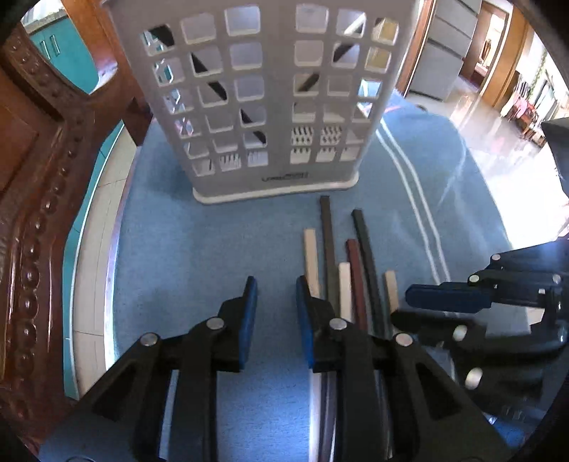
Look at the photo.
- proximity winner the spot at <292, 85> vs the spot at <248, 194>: spot at <292, 85>
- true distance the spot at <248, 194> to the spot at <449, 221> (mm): 172
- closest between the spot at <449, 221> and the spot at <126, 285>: spot at <126, 285>
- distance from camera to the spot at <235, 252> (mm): 137
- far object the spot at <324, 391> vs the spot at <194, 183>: spot at <194, 183>
